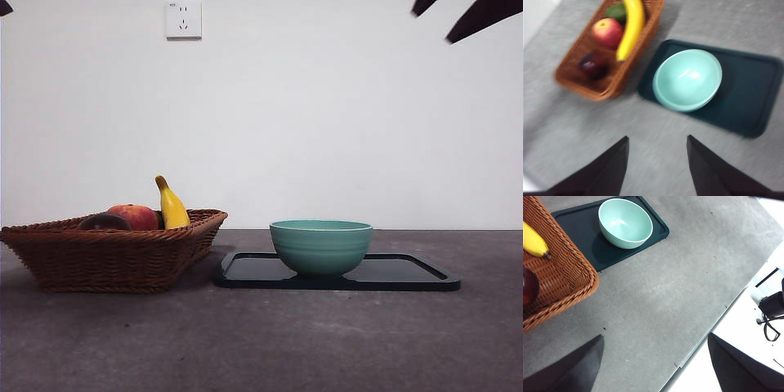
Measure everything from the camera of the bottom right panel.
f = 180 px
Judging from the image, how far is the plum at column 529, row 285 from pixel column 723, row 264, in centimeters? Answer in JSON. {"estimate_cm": 49.9}
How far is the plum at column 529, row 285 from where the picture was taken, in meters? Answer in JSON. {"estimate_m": 0.276}
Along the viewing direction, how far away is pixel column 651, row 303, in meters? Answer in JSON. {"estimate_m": 0.413}
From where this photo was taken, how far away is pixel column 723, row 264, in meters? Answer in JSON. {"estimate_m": 0.571}
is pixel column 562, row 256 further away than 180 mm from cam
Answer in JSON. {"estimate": true}
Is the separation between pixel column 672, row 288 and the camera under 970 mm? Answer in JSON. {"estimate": true}
